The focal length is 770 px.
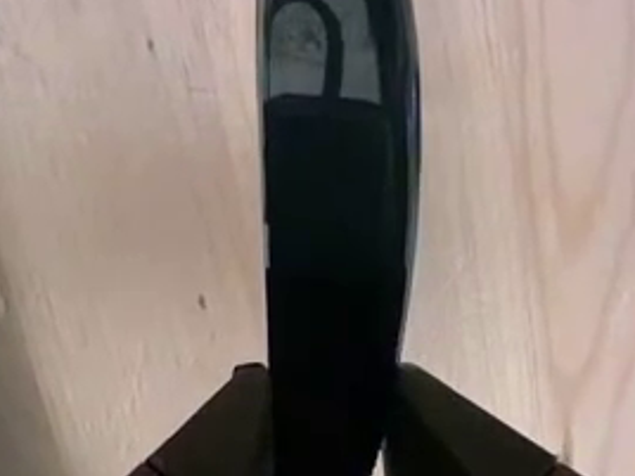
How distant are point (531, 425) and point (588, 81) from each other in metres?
0.062

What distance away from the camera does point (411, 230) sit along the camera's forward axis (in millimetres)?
96

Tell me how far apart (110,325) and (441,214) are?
0.064 metres

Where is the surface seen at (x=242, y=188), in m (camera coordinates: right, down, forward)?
(-0.014, -0.009, 0.138)

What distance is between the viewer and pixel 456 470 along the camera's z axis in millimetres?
80

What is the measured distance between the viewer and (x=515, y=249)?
140 millimetres

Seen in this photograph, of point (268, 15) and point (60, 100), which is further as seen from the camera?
point (60, 100)

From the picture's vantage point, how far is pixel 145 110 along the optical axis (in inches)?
5.31

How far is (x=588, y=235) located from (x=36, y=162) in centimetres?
9.9

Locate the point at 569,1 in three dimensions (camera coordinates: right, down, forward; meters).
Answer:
(0.041, -0.039, 0.132)

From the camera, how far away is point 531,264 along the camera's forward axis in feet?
0.461

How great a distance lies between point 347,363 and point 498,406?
0.200 feet

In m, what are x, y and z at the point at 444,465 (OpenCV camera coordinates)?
(0.014, 0.025, 0.084)

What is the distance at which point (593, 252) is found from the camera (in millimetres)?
140

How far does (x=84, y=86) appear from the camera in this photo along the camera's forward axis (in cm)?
13.4

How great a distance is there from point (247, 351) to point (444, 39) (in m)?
0.065

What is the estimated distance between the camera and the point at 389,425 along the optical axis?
0.341ft

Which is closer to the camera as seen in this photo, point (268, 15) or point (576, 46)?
point (268, 15)

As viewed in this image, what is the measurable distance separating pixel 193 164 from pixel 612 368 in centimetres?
8.5

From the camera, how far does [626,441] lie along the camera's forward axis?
0.146m

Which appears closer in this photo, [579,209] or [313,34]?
[313,34]
